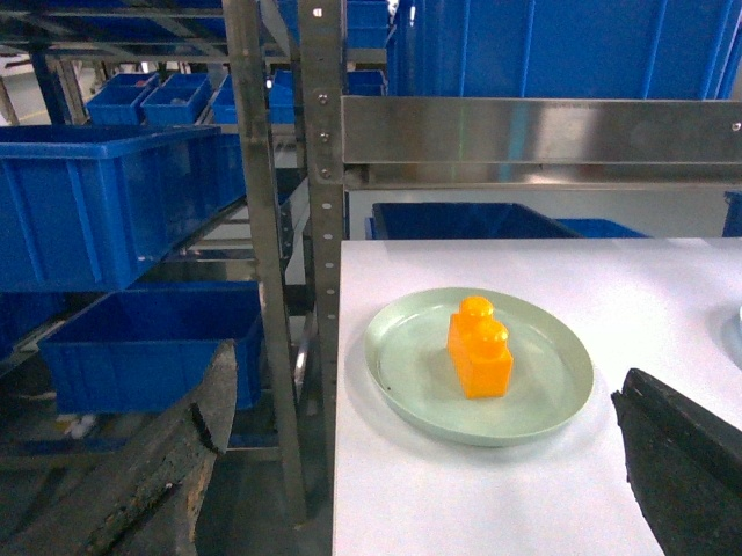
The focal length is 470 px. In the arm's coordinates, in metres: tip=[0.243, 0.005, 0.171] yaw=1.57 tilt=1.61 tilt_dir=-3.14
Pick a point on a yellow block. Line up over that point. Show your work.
Yellow block: pixel (481, 349)
Going straight down, the gripper lands: below the picture
Offset right in the picture ≈ 0.063 m
Offset up in the picture ≈ 0.196 m
Picture right, in the arm's axes = (cos(yaw), sin(yaw)) = (cos(1.57), sin(1.57)) = (0.001, 1.000)
Picture up, in the arm's axes = (-sin(yaw), cos(yaw)) = (-1.000, 0.001)
Move = offset right × picture right + offset up × picture up = 0.063 × (0.001, 1.000) + 0.196 × (-1.000, 0.001) = (-0.196, 0.063) m
Target = tip + move = (0.243, 0.005) + (-0.196, 0.063) = (0.047, 0.068) m
Distance to move = √((-0.196)² + 0.063²) = 0.206 m
Lined up before the move (within 0.02 m)? 0.206 ≥ 0.02, so no
